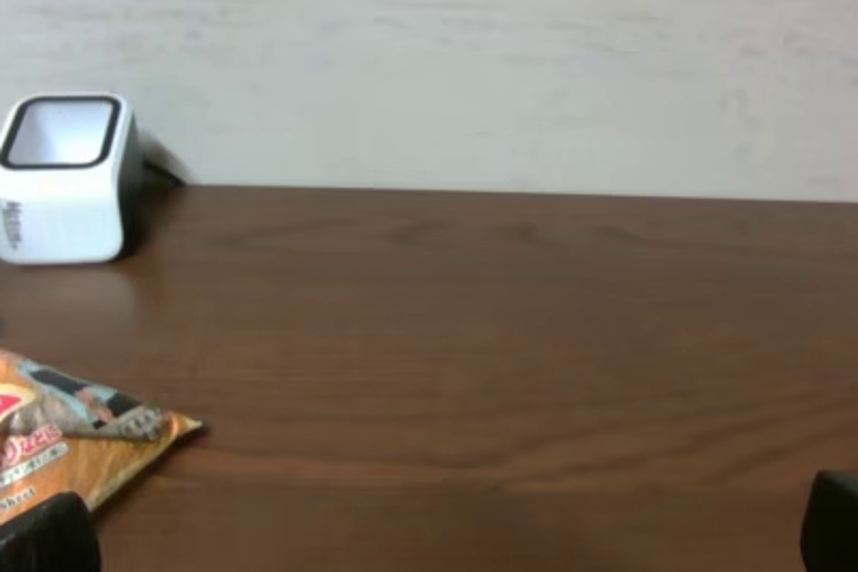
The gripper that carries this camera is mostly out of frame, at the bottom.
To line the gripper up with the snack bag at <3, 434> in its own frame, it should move 17.6cm to the left and 9.6cm down.
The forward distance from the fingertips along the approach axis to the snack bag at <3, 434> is 15.7cm.
